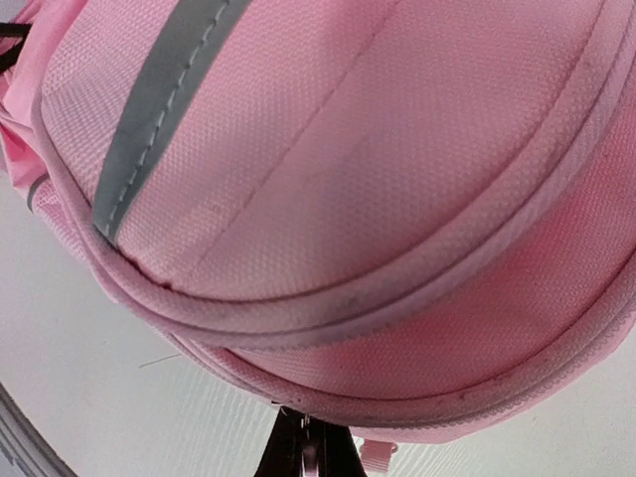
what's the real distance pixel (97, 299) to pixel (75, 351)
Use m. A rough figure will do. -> Around 0.07 m.
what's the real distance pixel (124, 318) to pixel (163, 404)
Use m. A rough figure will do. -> Around 0.07 m.
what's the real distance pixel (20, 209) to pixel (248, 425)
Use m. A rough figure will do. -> Around 0.35 m.
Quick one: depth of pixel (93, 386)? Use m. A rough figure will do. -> Pixel (93, 386) sits about 0.24 m away.
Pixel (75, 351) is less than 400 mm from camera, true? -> yes
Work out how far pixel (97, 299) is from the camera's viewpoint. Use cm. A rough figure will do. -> It's 25 cm away.
